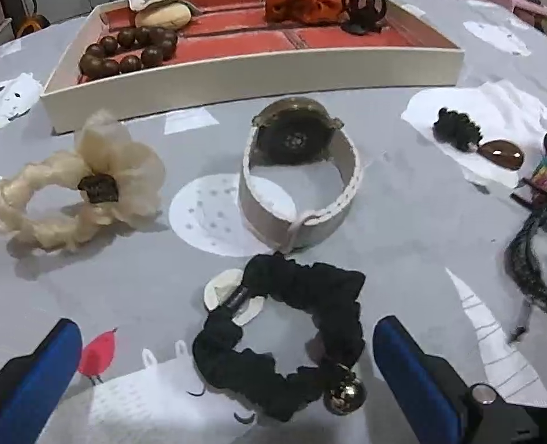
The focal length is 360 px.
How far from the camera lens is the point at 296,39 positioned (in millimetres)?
313

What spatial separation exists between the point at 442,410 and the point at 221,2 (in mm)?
456

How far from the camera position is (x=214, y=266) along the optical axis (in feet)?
0.515

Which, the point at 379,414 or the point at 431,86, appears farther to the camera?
the point at 431,86

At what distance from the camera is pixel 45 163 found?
4.53 inches

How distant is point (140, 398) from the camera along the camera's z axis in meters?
0.117

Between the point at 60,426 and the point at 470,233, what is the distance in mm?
211

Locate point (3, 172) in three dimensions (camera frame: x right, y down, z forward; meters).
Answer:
(-0.189, -0.035, 0.197)

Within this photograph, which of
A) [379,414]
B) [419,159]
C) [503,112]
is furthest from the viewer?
[503,112]

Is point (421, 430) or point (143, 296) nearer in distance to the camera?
point (421, 430)

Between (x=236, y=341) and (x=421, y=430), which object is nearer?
(x=421, y=430)

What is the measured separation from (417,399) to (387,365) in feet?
0.071

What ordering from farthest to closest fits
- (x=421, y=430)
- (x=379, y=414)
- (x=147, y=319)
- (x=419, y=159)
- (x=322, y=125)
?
(x=419, y=159), (x=322, y=125), (x=147, y=319), (x=379, y=414), (x=421, y=430)

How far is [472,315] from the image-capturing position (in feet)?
0.459

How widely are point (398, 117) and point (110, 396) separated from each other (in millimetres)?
239

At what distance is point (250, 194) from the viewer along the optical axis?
156 mm

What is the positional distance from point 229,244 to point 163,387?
0.072 metres

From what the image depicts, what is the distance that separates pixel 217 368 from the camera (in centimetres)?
11.1

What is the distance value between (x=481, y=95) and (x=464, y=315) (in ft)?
0.711

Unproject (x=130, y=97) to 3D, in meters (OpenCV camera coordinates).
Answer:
(-0.095, -0.085, 0.217)

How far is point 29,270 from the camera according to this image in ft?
0.491

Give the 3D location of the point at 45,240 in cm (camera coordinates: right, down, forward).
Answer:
(-11.3, 1.0, 15.1)

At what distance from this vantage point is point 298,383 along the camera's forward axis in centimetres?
10.4
